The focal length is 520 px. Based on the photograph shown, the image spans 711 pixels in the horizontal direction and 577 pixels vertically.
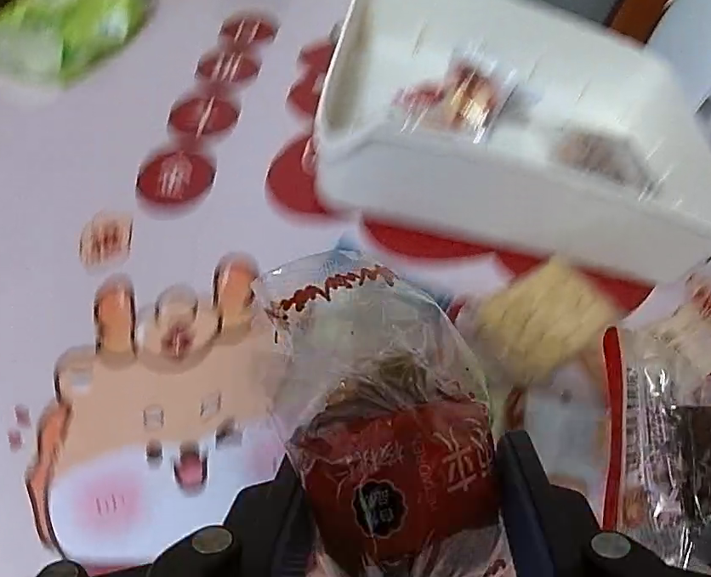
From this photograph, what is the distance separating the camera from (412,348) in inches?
4.44

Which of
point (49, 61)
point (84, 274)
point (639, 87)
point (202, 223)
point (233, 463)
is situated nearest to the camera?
point (233, 463)

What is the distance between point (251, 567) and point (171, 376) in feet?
0.702

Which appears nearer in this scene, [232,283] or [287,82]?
[232,283]

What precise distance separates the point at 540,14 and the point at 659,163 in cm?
18.1

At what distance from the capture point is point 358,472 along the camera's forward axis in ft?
0.321

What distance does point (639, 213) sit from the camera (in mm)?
303

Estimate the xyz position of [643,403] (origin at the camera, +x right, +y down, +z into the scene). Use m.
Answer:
(0.088, 0.035, 0.141)

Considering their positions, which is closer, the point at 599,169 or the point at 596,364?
the point at 596,364

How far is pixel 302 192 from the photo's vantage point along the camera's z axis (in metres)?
0.358

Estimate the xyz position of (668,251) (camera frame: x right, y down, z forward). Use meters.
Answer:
(0.226, -0.029, 0.331)

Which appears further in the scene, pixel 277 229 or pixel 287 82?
pixel 287 82

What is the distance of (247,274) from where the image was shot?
0.316m

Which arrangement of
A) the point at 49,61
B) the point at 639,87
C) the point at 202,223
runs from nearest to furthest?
the point at 202,223 → the point at 49,61 → the point at 639,87

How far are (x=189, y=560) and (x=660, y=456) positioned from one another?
13.7 cm

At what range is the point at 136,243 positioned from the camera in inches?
12.36

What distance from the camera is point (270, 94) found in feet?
1.344

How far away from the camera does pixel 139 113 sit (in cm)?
37.5

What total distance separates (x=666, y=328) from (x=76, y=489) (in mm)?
401

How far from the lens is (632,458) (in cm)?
13.7

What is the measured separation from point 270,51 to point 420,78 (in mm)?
141

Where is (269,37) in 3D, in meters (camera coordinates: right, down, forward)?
(-0.086, -0.239, 0.456)

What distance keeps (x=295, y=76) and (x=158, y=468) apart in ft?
1.100
